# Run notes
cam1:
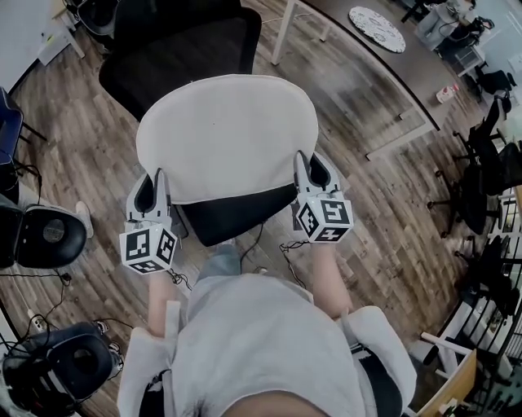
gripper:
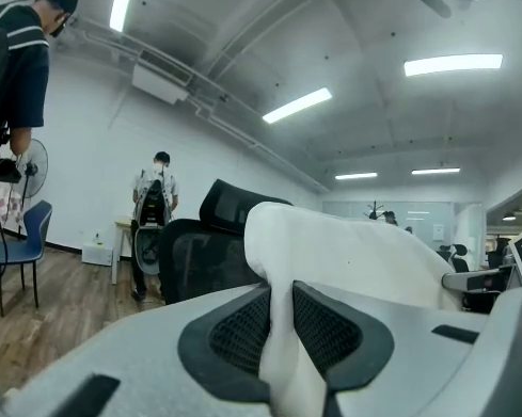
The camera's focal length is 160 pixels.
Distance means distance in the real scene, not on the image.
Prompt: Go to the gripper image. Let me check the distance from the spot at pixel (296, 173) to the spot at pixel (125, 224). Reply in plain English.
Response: The distance separating the spot at pixel (296, 173) and the spot at pixel (125, 224) is roughly 4.11m.

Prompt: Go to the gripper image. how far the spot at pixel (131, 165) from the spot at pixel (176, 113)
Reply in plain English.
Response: The Euclidean distance from the spot at pixel (131, 165) to the spot at pixel (176, 113) measures 1.27m.

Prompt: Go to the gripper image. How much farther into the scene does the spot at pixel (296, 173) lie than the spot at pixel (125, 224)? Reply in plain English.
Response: The distance from the camera to the spot at pixel (296, 173) exceeds that to the spot at pixel (125, 224) by 2.96m.

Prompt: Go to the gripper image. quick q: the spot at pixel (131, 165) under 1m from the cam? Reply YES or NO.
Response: NO

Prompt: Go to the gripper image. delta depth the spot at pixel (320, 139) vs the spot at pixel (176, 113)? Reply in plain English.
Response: The depth of the spot at pixel (320, 139) exceeds that of the spot at pixel (176, 113) by 1.45m.

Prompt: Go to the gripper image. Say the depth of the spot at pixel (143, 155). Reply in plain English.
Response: From the lens, the spot at pixel (143, 155) is about 2.38m away.

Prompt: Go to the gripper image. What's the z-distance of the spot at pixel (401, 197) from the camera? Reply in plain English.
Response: The spot at pixel (401, 197) has a depth from the camera of 3.80m.

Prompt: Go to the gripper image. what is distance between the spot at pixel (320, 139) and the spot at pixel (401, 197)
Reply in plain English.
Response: As the crow flies, the spot at pixel (320, 139) to the spot at pixel (401, 197) is 3.01m.

